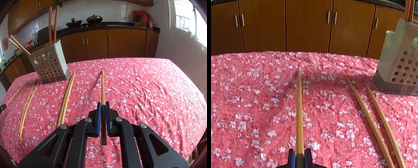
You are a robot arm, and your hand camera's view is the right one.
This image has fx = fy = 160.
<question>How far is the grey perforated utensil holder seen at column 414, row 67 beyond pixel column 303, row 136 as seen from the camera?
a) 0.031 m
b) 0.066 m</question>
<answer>b</answer>
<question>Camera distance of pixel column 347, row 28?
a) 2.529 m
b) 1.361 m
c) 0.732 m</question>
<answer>b</answer>
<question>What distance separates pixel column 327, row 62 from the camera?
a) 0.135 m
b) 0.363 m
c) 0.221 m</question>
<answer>b</answer>
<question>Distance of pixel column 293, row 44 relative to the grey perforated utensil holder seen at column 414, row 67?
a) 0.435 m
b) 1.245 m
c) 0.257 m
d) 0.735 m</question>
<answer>b</answer>
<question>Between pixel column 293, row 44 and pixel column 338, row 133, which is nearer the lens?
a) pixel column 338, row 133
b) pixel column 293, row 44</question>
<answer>a</answer>
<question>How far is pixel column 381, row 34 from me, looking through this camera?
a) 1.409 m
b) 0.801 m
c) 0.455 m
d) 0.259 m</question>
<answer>a</answer>
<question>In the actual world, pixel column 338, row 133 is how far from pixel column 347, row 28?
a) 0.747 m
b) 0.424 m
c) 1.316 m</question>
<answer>c</answer>
